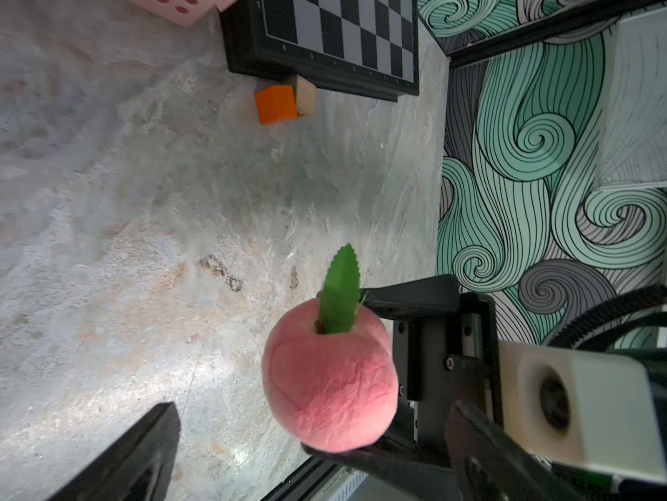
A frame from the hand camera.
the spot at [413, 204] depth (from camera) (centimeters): 63.2
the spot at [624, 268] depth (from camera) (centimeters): 62.8
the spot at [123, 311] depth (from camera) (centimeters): 21.1
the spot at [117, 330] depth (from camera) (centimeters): 20.9
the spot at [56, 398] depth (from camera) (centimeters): 18.3
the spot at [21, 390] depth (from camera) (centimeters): 16.8
